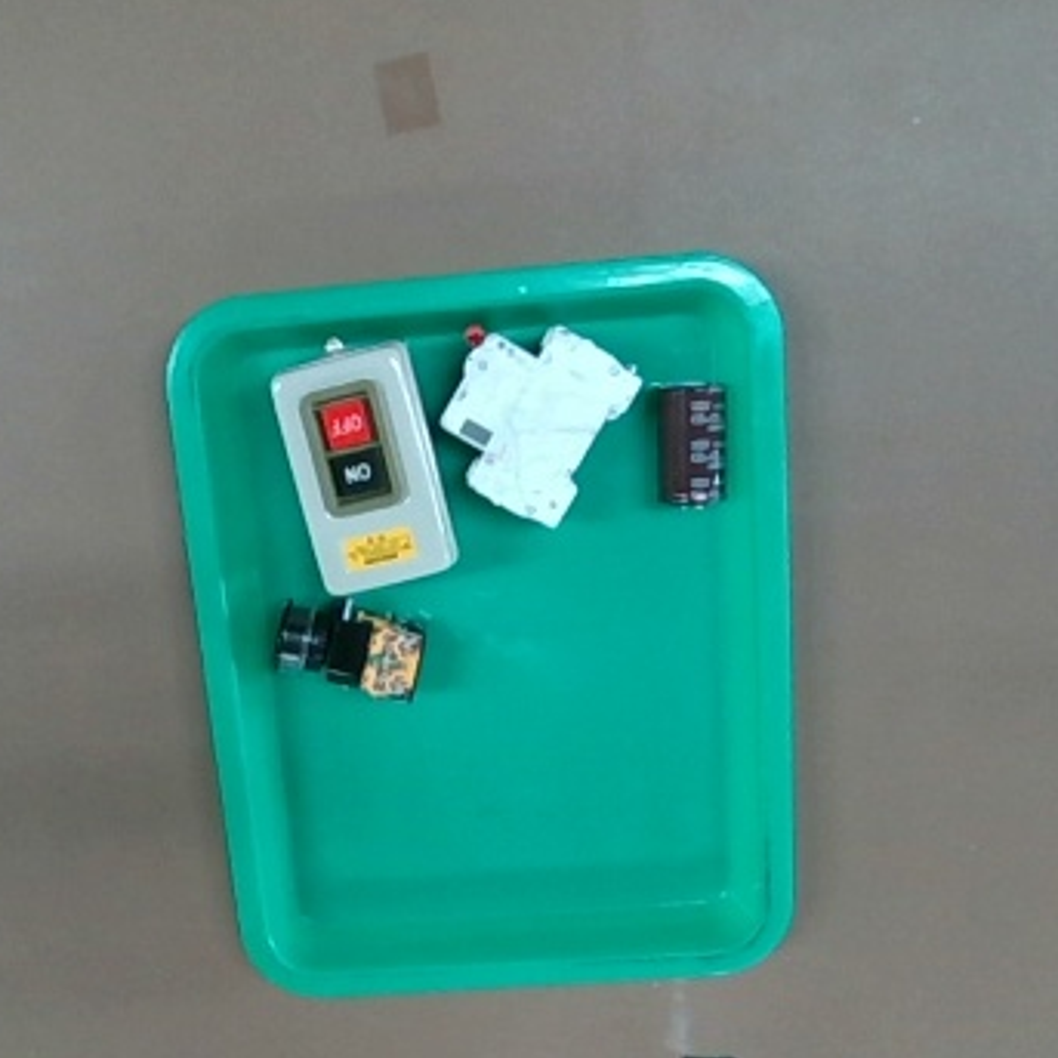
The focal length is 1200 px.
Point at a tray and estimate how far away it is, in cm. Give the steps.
Location: (572, 818)
Edges: (467, 276), (527, 986)
Apparent size = sqrt((527 - 467)**2 + (986 - 276)**2) = 713 px
Physical size ~ 33.2 cm
Depth = focal length * physical size / apparent size = 1200 * 33.2 / 713 = 55.9 cm
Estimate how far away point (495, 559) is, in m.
0.554
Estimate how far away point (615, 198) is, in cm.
51.5
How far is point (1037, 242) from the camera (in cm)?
50.9
